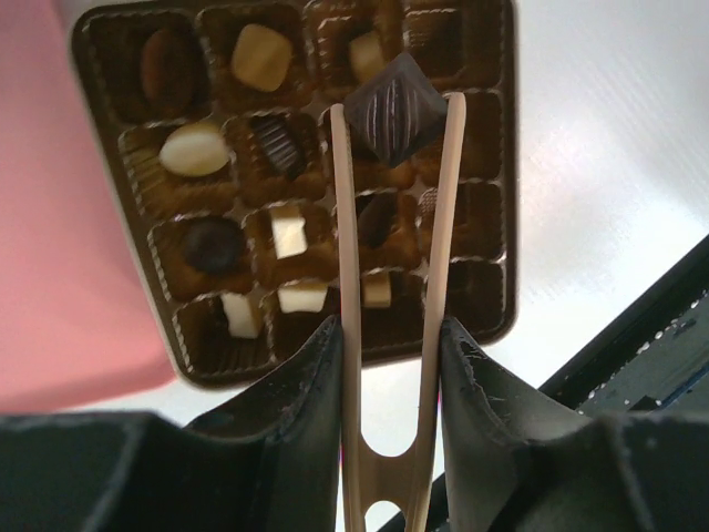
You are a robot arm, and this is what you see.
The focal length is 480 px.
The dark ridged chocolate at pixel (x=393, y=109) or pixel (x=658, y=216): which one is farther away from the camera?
Looks like pixel (x=658, y=216).
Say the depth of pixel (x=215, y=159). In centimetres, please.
Roughly 24.7 centimetres.
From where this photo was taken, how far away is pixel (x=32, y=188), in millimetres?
Roughly 264 millimetres from the viewpoint.
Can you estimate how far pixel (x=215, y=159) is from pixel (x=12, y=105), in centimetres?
~10.0 centimetres
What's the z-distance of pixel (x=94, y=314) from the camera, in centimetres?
29.4 centimetres from the camera.
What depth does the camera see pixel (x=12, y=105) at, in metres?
Maybe 0.248 metres.
